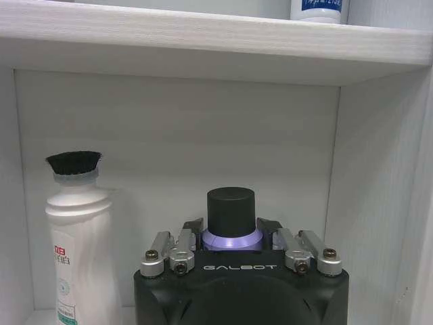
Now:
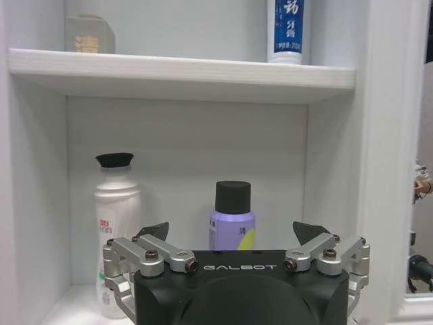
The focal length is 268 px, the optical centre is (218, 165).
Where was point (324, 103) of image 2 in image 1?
[366, 85]
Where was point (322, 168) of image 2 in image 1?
[357, 174]
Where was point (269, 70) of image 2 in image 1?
[299, 33]
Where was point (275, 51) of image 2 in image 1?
[303, 7]
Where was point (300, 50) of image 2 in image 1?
[339, 7]
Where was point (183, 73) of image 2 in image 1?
[164, 35]
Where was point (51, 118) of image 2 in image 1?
out of view
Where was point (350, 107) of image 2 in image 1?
[415, 93]
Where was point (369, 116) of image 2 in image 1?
out of view
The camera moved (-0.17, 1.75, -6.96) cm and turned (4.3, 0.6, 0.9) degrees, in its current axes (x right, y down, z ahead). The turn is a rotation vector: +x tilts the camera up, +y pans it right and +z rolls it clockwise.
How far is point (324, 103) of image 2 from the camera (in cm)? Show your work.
Same point in image 1: (366, 85)
Lens distortion: small
Corrected for the turn = (366, 85) rotated by (-4.3, -0.6, -0.9) degrees = (358, 105)
Shift in x = 358 - 324 = 34 px
Pixels from centre = 358 - 218 = 140 px
Depth = (focal length * move right - pixels from centre * move ahead) / shift = (268 * (-0.17) - 140 * (-6.96)) / 34 = (-45.56 - (-974.4)) / 34 = 928.84 / 34 = 27.3 cm
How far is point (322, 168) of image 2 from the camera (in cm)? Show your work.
Same point in image 1: (357, 174)
Lens distortion: small
Corrected for the turn = (357, 174) rotated by (-4.3, -0.6, -0.9) degrees = (354, 192)
Shift in x = 354 - 322 = 32 px
Pixels from centre = 354 - 218 = 136 px
Depth = (focal length * move right - pixels from centre * move ahead) / shift = (268 * (-0.17) - 136 * (-6.96)) / 32 = (-45.56 - (-946.56)) / 32 = 901 / 32 = 28.2 cm
